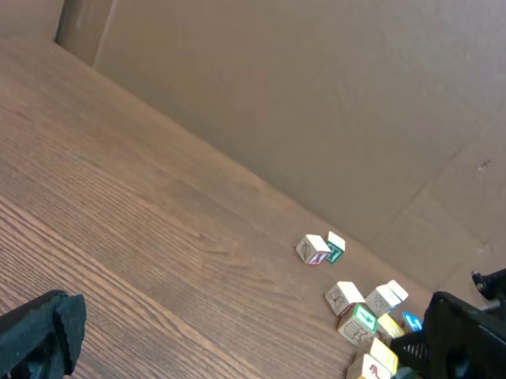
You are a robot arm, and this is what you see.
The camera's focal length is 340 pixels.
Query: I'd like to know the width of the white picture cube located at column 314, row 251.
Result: 39 mm
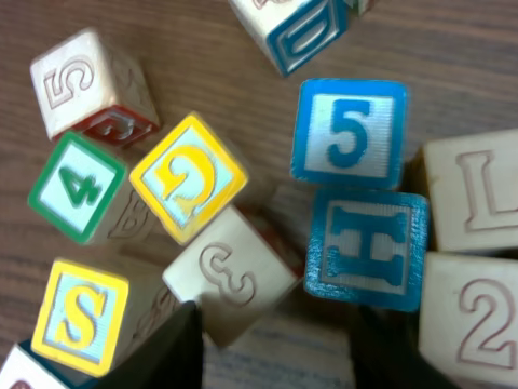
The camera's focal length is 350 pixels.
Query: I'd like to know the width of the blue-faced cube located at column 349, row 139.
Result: 28 mm
